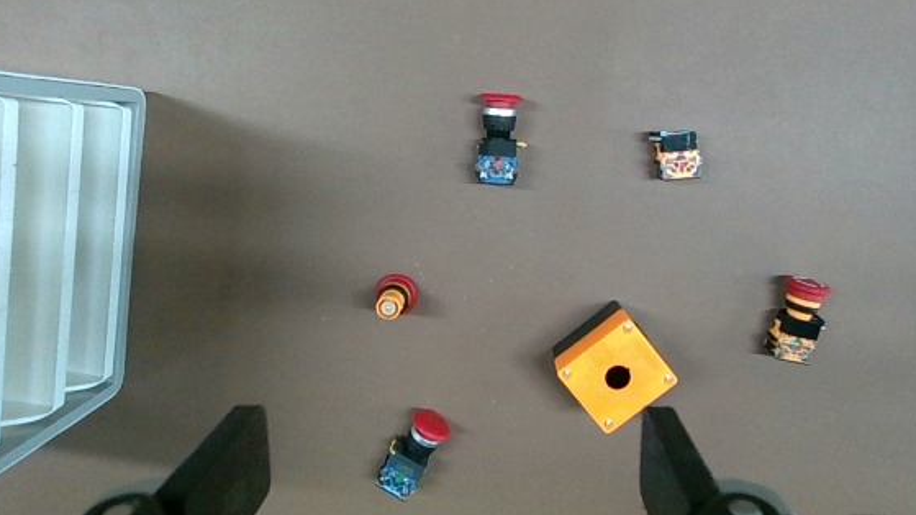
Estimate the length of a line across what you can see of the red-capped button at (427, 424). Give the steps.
Physical size: about 3.6 cm
Opposite edges: (415, 417), (449, 437)
Apparent size = sqrt((449 - 415)^2 + (437 - 417)^2) = 39 px
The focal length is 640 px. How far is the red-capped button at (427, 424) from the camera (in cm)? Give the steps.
Depth = focal length * physical size / apparent size = 640 * 3.6 / 39 = 59.1 cm
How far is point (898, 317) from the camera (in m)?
0.598
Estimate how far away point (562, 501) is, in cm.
61.7
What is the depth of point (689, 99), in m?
0.569
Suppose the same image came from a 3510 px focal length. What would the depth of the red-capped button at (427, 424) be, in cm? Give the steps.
Depth = focal length * physical size / apparent size = 3510 * 3.6 / 39 = 324.0 cm
